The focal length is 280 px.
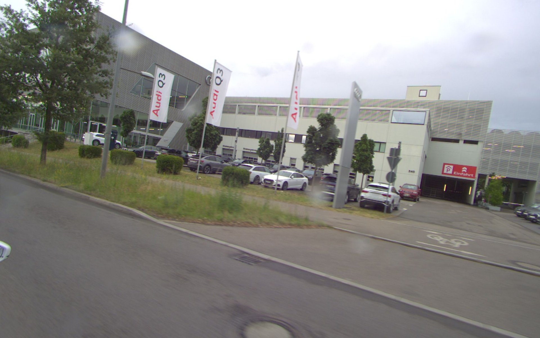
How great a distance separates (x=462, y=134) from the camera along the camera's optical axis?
1935 inches

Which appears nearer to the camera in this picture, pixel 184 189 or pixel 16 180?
pixel 184 189

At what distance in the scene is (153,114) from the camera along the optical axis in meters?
22.3

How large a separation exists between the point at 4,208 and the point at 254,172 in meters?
15.3

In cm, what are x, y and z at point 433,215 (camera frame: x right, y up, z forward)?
(1085, -250, 1855)

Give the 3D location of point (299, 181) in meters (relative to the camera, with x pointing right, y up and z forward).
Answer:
(2.17, -0.35, 21.37)

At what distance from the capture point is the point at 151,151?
30.4 meters

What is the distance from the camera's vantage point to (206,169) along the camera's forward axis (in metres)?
23.9

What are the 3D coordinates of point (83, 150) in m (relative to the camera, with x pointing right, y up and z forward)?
(-17.41, 2.32, 25.67)

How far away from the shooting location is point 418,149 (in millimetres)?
39952

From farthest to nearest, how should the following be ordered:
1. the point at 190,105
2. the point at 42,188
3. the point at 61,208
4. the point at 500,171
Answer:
the point at 190,105 > the point at 500,171 > the point at 42,188 > the point at 61,208

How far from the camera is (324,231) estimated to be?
25.2ft

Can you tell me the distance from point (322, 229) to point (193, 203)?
4.12 m

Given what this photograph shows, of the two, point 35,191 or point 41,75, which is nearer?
point 35,191

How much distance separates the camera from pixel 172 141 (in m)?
56.5

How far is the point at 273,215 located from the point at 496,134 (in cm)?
5452

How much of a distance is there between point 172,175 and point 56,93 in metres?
8.45

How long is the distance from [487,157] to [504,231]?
133ft

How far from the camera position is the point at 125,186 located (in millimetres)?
9944

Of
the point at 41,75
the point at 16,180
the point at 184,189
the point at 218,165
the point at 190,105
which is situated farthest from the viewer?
the point at 190,105

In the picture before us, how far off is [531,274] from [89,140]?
35.1 meters

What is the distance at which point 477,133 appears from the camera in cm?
4800

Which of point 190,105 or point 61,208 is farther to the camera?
point 190,105
